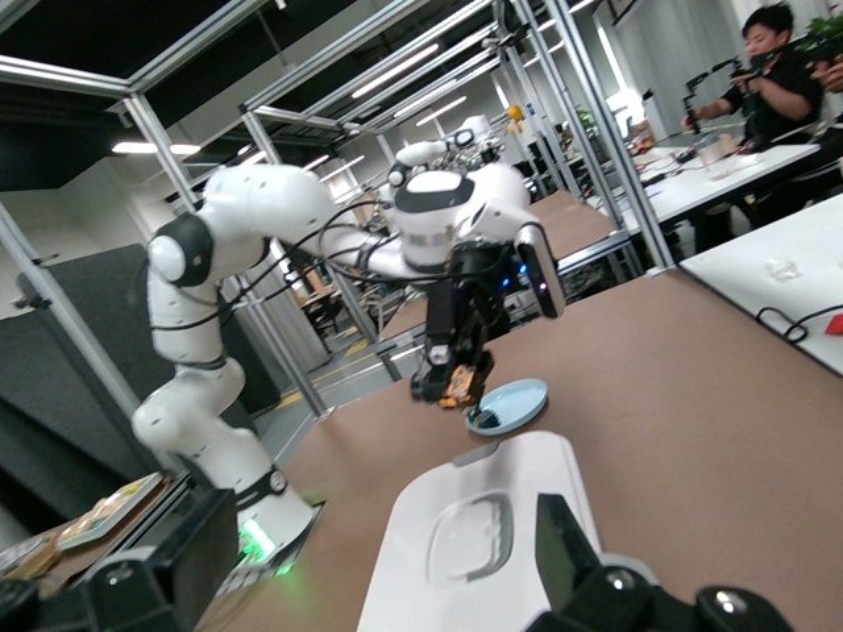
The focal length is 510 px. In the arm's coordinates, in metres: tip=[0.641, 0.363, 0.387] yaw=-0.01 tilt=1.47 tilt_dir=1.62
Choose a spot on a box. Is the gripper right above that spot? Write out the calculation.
Box: at (456, 579)
Going straight down, the gripper lands: below the picture
Offset right in the picture ≈ -0.072 m
Offset up in the picture ≈ 0.231 m
Picture right, in the arm's axes = (cos(yaw), sin(yaw)) = (cos(-0.01), sin(-0.01)) = (1.000, -0.010)
Picture up, in the arm's axes = (-sin(yaw), cos(yaw)) = (0.010, 1.000)
Move = offset right × picture right + offset up × picture up = -0.072 × (1.000, -0.010) + 0.231 × (0.010, 1.000) = (-0.070, 0.232) m
Goal = tip + move = (0.641, 0.363) + (-0.070, 0.232) = (0.571, 0.595) m
Length of the move = √((-0.070)² + 0.232²) = 0.242 m
Lined up (within 0.02 m)? 0.242 ≥ 0.02, so no
